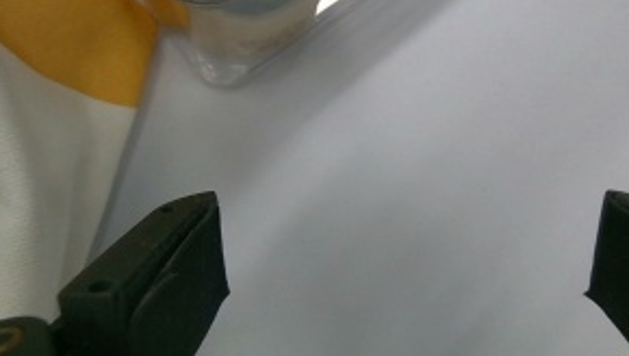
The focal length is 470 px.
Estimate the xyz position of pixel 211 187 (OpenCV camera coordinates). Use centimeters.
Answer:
(-3.6, 0.4, 17.1)

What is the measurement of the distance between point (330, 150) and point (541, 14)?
11.0 centimetres

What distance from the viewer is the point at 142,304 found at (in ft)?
0.227

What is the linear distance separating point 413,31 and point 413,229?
78 millimetres

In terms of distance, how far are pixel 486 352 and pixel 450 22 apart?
0.134 meters

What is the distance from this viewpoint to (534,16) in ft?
0.632

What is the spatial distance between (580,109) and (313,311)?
0.141 m

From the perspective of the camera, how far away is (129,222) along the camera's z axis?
0.167 meters

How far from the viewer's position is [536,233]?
18.7cm

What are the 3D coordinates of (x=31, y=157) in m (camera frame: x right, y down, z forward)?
(-0.060, -0.004, 0.106)

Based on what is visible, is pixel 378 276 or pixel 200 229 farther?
pixel 378 276

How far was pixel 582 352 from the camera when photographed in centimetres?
18.8

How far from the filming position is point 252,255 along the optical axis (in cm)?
17.2

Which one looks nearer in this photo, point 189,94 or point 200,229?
point 200,229

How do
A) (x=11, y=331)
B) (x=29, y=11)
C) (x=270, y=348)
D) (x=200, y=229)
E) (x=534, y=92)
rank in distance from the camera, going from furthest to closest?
(x=534, y=92) > (x=270, y=348) > (x=29, y=11) > (x=200, y=229) > (x=11, y=331)

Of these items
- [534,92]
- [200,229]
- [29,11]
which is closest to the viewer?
[200,229]

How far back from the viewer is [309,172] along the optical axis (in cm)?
17.6

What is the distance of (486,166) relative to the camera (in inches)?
7.32

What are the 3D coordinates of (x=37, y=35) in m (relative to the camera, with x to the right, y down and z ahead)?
(-0.073, -0.038, 0.132)

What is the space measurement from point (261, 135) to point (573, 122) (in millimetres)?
132

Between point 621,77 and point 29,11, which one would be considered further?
point 621,77

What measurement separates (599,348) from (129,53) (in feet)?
0.711

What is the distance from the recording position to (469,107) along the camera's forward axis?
0.611 ft
